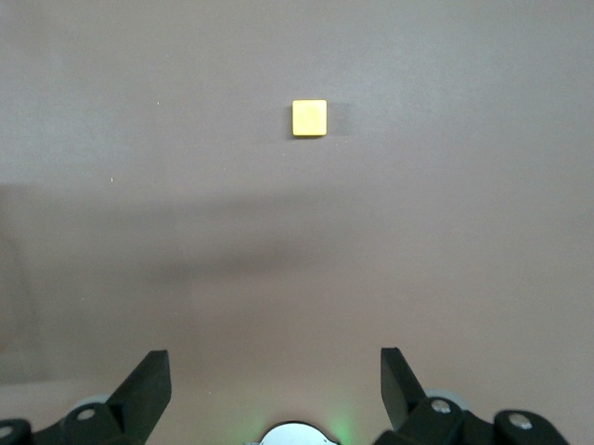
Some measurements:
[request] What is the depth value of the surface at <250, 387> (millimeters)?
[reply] 696 mm
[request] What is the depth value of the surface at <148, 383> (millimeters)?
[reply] 128 mm
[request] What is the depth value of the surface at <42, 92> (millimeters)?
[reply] 584 mm
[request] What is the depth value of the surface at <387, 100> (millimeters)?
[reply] 564 mm
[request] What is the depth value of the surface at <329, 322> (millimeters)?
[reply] 656 mm
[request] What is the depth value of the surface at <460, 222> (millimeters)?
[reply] 604 mm
